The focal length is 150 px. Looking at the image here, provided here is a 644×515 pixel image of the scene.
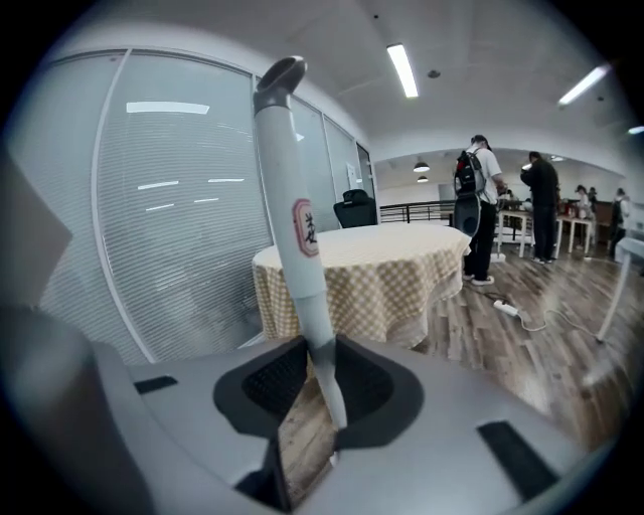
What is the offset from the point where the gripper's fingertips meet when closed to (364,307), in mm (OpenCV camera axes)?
(99, 47, 215)

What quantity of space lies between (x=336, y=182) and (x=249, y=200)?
1.336 m

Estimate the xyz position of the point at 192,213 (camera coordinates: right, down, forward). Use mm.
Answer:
(-760, -283, 707)

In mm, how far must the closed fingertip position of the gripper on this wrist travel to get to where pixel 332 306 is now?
263

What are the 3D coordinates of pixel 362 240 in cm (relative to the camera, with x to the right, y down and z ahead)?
(15.4, -8.2, 57.4)

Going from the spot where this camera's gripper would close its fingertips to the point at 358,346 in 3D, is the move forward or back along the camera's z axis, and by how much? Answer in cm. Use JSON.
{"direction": "back", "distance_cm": 2.0}

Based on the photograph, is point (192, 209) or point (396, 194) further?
point (396, 194)

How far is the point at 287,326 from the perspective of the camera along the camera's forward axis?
43.6 centimetres

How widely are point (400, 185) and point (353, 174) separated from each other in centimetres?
307.2

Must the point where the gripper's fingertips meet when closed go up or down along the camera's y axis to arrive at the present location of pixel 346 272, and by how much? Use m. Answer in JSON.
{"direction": "up", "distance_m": 0.032}

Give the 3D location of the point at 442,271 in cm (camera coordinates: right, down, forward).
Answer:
(30.0, 2.2, 32.4)

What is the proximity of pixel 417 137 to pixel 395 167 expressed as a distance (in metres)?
1.593

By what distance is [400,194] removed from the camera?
450.7 cm

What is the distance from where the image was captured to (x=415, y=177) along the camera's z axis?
4.108m

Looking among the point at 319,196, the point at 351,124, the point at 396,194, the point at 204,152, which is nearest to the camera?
the point at 204,152

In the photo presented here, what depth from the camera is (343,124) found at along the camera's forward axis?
2.038 meters

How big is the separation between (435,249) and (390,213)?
3971mm

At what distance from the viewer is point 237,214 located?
0.943 meters

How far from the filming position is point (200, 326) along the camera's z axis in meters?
0.758

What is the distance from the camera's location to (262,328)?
3.723 ft

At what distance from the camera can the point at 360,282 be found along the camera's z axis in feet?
1.036

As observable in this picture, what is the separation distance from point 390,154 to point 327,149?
2242mm

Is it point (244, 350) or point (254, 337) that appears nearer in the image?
point (244, 350)

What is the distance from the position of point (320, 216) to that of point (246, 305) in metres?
1.177

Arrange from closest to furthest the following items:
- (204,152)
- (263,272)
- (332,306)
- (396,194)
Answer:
1. (332,306)
2. (263,272)
3. (204,152)
4. (396,194)

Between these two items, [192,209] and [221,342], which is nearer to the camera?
[192,209]

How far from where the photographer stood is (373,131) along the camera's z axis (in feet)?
9.575
